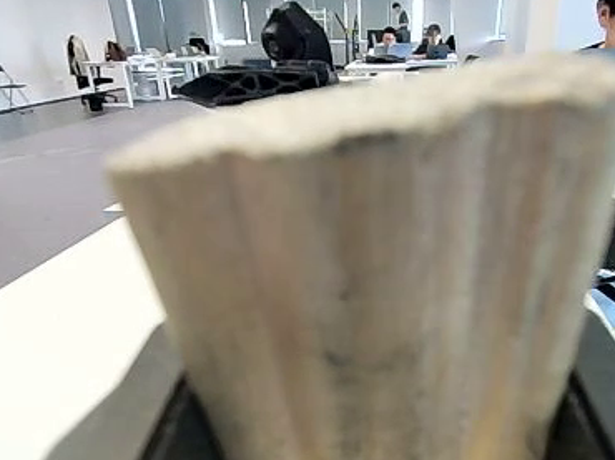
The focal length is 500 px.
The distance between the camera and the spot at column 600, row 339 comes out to 6.2 centimeters.
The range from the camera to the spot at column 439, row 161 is 4.9 centimeters.
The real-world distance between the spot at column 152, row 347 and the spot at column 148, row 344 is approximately 0.1 centimeters.
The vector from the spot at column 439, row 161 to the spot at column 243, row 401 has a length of 3.7 centimeters.
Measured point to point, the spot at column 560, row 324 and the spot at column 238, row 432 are 4.2 centimeters apart.
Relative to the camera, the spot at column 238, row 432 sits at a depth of 6.3 centimeters.
